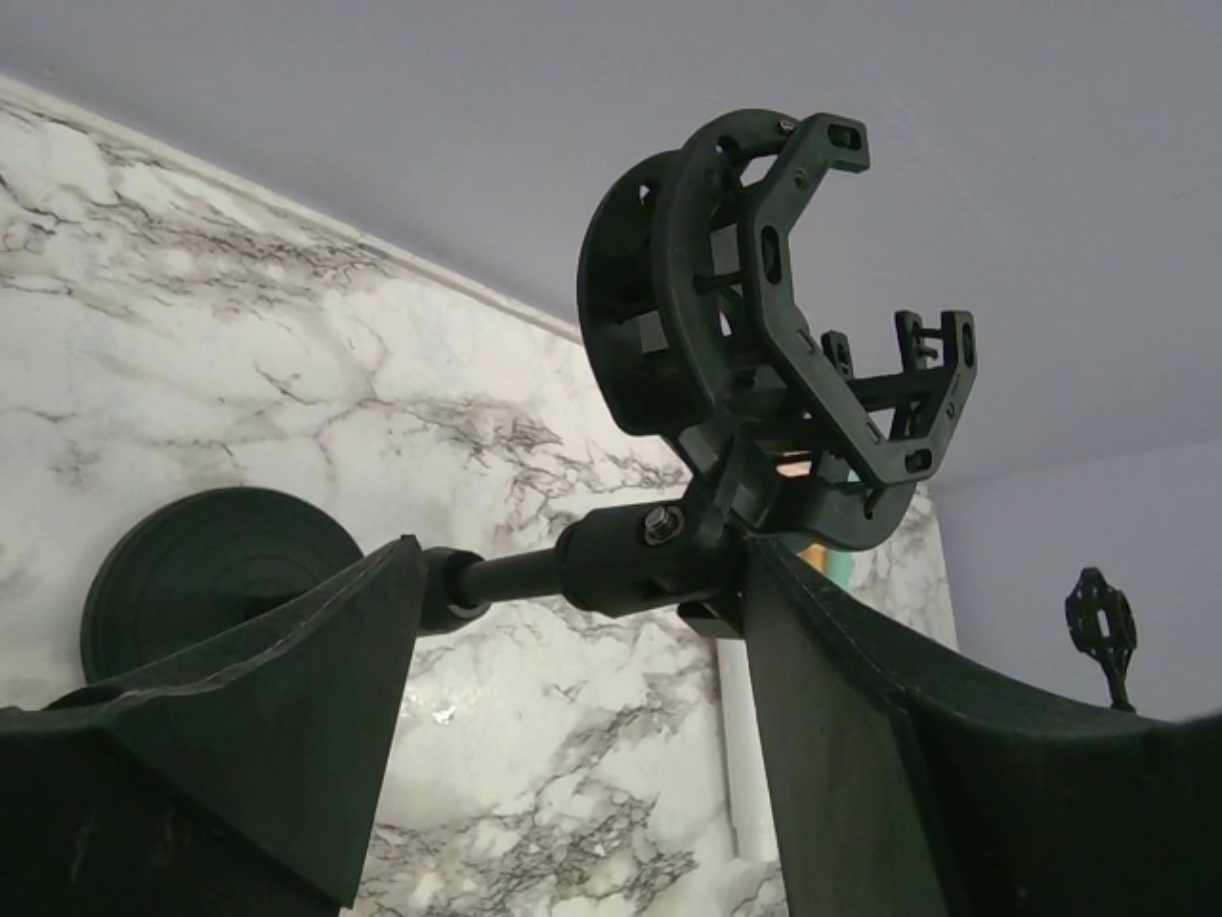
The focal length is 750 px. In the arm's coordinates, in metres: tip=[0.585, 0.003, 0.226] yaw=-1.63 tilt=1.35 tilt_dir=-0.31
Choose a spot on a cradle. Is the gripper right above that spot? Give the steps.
Cradle: at (764, 325)
Spot straight below the gripper: (584, 561)
Gap right in the picture ~ 0.007 m
Gap up in the picture ~ 0.040 m
Picture right, in the arm's axes = (cos(yaw), sin(yaw)) = (cos(-1.63), sin(-1.63)) = (-0.059, -0.998)
Picture up, in the arm's axes = (-sin(yaw), cos(yaw)) = (0.998, -0.059)
Move = gap right * picture right + gap up * picture up = 0.007 * (-0.059, -0.998) + 0.040 * (0.998, -0.059) = (0.040, -0.009) m
Goal = tip + move = (0.585, 0.003) + (0.040, -0.009) = (0.625, -0.006) m
Length of the move = sqrt(0.040**2 + (-0.009)**2) = 0.041 m
Lined up (within 0.02 m)? 0.041 >= 0.02, so no
